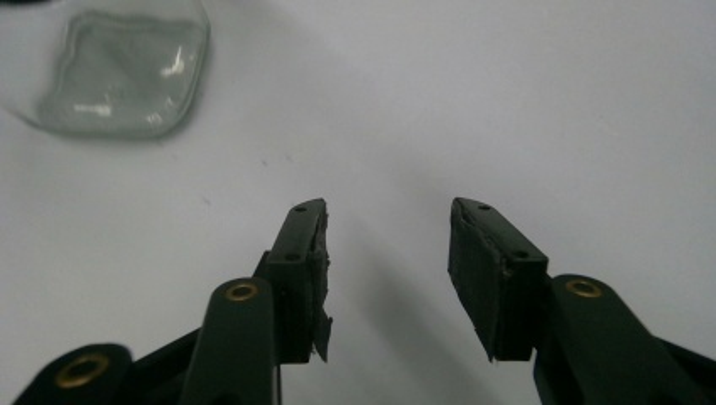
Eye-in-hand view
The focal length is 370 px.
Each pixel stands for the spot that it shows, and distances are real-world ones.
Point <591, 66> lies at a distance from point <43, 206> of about 24.7 centimetres.
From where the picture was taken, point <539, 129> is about 16.1 centimetres away.
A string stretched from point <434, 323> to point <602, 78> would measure 14.1 centimetres.
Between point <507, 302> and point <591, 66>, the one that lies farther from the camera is point <591, 66>.
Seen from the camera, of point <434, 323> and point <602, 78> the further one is point <602, 78>.
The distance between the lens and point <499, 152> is 15.6 centimetres.
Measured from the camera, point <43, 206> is 14.3 centimetres away.
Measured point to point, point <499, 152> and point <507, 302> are 10.0 centimetres apart.
